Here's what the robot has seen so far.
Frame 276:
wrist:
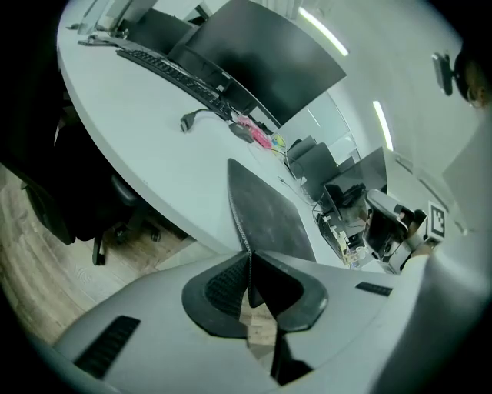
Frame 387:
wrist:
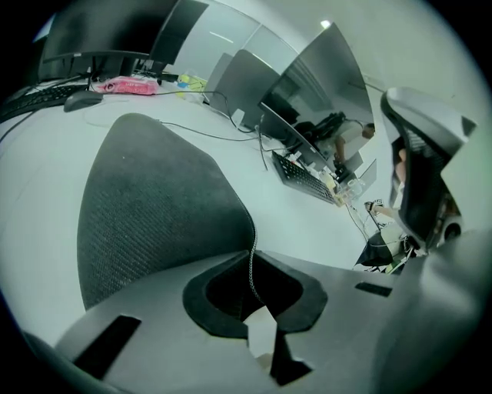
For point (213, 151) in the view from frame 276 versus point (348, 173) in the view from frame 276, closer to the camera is point (213, 151) in the view from frame 276.
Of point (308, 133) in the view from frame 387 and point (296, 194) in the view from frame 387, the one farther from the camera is point (308, 133) in the view from frame 387.
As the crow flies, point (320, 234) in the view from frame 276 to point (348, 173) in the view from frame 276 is 311 mm.
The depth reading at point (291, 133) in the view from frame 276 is 2456 mm.
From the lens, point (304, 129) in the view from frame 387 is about 358 mm away.
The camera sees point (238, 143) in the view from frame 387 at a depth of 290 mm.
